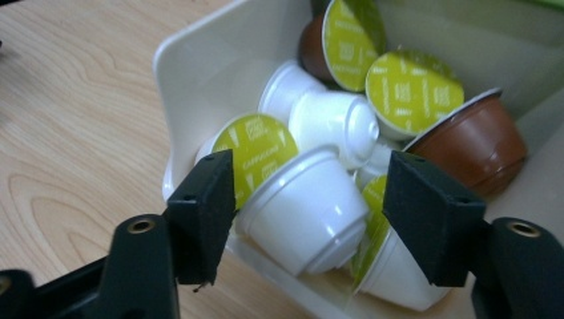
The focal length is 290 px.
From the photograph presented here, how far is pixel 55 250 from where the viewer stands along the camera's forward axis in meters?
0.162

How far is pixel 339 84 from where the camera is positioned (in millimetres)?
157

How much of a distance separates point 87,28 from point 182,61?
28.8 cm

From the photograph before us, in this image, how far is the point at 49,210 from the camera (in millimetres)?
177

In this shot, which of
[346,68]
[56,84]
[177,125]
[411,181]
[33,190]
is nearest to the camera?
[411,181]

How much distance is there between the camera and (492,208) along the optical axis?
0.127m

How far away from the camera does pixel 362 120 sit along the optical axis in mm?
139

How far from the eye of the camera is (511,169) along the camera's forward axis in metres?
0.117

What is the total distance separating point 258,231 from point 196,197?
3.6cm

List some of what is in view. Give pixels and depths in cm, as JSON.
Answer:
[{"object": "tray", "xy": [200, 73], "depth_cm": 11.9}, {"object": "white capsule", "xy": [302, 205], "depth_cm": 9.5}]

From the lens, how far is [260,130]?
5.08 inches

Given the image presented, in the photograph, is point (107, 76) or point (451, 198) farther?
point (107, 76)

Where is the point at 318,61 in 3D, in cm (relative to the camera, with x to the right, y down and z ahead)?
(2.0, -5.3, 15.5)

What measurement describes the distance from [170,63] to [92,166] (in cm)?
13.8

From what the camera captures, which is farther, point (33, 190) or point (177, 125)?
point (33, 190)

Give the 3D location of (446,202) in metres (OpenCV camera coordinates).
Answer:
(0.039, 0.010, 0.067)

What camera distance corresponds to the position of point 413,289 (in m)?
0.110

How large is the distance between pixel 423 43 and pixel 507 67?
0.142 ft
